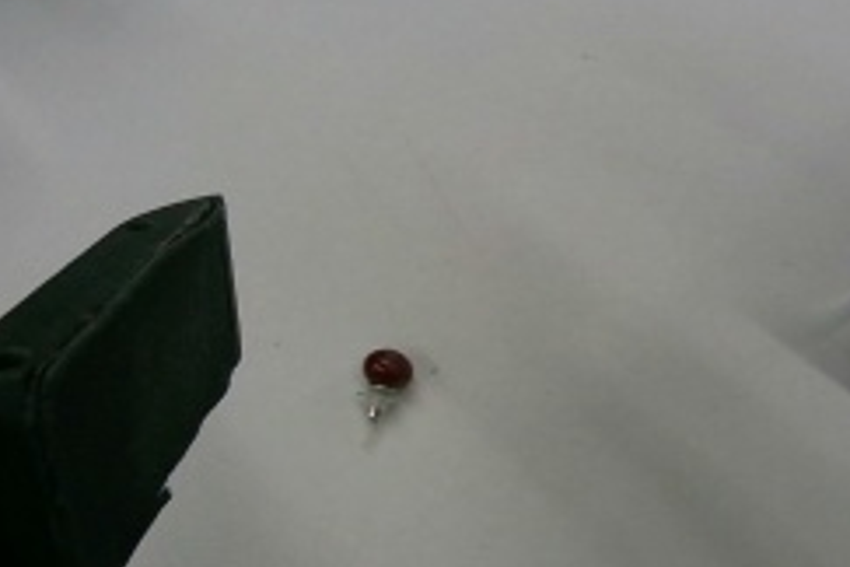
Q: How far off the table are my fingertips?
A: I'd estimate 7.1 cm.
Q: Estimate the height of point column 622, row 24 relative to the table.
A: It's 0.0 cm up.
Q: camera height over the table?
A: The camera is at 16.6 cm.
